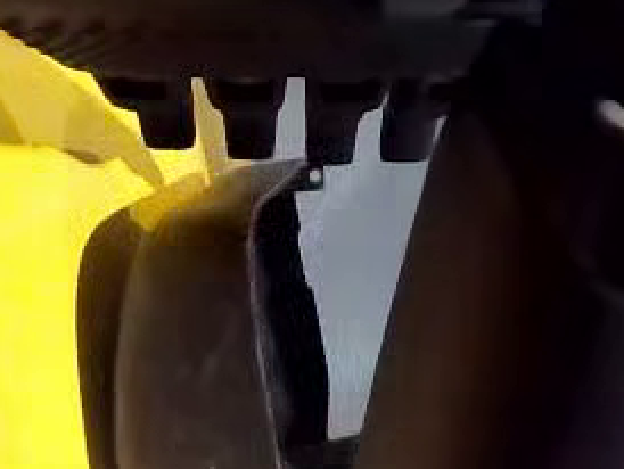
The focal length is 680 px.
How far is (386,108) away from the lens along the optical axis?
0.111 m

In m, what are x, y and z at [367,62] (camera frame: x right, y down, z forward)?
(0.006, -0.018, 0.073)

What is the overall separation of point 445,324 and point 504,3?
26 mm

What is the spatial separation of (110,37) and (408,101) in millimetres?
46

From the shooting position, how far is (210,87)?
10.6 centimetres

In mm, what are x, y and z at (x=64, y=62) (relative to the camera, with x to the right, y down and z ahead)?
(-30, -21, 82)

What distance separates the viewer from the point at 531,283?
0.166 ft

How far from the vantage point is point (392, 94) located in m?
0.102

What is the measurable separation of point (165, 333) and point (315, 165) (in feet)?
0.225

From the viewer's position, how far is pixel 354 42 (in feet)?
0.214

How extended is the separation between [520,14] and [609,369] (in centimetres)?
2.9

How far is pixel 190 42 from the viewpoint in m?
0.070

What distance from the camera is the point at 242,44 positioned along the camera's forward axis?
6.9 centimetres

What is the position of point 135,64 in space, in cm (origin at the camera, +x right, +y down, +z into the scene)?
(-2.1, -2.0, 7.9)

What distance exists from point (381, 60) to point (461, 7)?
0.049 ft

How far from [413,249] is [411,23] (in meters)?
0.020

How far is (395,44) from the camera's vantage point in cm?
6.5

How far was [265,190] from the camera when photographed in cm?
17.4
